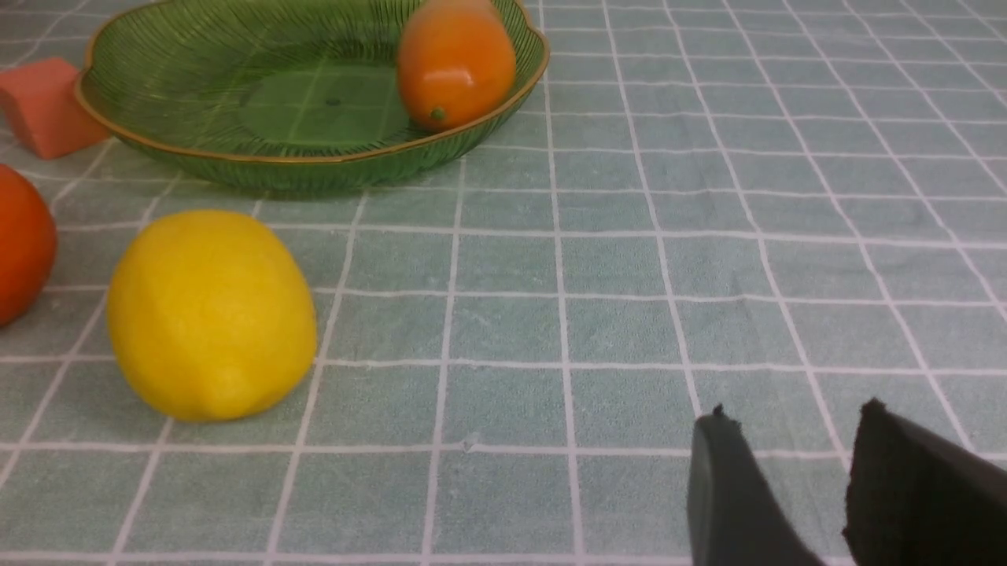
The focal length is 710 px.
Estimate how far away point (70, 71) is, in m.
0.374
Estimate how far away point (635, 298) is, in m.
0.313
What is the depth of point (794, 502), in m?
0.242
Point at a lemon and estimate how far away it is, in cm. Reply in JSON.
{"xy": [211, 307], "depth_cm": 23.1}
